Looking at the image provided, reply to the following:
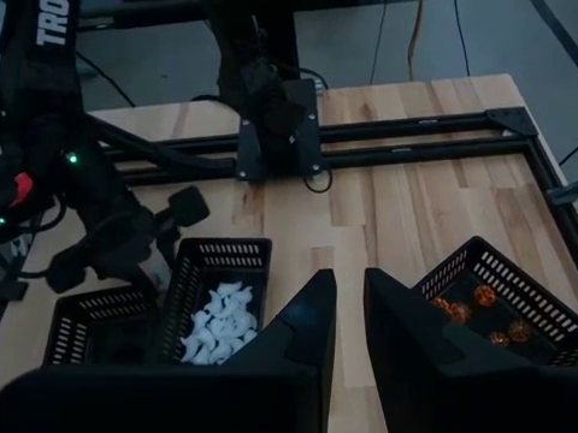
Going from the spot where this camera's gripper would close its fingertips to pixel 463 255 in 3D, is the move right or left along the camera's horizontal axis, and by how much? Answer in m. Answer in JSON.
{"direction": "right", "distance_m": 0.188}

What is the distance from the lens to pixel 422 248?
501mm

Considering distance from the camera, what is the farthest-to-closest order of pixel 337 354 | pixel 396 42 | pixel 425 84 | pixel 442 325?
pixel 396 42 → pixel 425 84 → pixel 337 354 → pixel 442 325

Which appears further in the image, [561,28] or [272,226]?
[561,28]

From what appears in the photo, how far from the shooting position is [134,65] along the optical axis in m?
2.298

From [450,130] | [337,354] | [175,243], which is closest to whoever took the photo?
[337,354]

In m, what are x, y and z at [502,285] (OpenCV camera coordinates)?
(0.247, 0.080, 0.440)

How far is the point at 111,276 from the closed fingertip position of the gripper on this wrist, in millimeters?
360

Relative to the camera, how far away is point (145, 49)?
2377 millimetres

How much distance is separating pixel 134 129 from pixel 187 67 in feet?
5.626

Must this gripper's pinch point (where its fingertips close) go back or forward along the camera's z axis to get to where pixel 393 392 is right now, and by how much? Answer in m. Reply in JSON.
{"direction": "back", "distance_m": 0.030}

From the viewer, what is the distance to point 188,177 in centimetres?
60.0

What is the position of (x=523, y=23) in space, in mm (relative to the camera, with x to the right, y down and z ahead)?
(1425, -1176, 2301)

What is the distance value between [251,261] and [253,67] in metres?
0.232

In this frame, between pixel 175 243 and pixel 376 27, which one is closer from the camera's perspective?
pixel 175 243

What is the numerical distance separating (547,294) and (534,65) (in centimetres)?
217.7

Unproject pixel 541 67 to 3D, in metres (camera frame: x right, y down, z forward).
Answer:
(1.369, -0.807, 2.048)

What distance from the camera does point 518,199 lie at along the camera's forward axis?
0.525 meters

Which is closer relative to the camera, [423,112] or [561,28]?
[423,112]

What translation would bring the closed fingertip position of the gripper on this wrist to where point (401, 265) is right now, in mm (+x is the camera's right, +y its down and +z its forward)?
(127, 43, 383)

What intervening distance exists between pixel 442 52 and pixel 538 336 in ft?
7.081

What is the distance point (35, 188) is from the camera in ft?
1.203

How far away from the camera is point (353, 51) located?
2116 mm

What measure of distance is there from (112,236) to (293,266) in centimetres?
21.9

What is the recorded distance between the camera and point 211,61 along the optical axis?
7.339ft

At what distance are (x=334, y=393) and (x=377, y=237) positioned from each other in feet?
0.667

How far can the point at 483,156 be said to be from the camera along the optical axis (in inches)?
22.63
